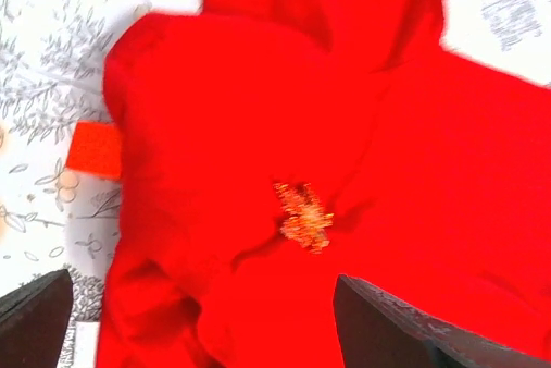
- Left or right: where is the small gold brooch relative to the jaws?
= right
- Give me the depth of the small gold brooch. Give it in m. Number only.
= 0.269
